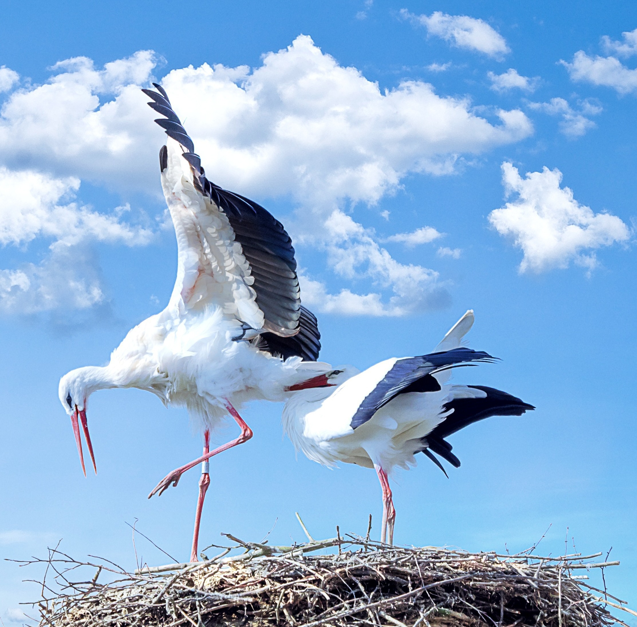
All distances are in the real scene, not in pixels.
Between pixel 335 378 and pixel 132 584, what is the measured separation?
2072 millimetres

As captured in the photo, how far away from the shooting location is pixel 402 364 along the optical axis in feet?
16.5

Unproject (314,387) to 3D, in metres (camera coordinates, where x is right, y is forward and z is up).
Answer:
(-0.03, 5.79, -0.53)

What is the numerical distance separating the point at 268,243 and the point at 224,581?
2.38 m

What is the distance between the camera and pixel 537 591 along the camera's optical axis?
14.3 ft

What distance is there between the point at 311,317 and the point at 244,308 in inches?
46.6

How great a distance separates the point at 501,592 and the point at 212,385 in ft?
8.30

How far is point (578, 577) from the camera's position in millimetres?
4582

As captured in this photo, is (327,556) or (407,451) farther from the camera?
(407,451)

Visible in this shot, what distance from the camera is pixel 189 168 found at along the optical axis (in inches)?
213

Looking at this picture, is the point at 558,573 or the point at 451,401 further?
the point at 451,401

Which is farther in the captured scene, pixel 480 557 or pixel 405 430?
pixel 405 430

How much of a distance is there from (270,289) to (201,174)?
3.19ft

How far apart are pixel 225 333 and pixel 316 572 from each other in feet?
7.49

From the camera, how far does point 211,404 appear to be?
6.15 meters

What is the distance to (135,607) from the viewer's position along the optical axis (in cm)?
429

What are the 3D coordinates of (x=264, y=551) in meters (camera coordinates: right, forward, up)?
(-0.29, 4.29, -1.26)

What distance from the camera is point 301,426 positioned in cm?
539

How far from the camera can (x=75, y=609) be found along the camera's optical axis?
4.62m

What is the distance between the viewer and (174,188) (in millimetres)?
5555

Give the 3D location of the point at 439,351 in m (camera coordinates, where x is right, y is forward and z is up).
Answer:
(0.78, 5.23, -0.25)
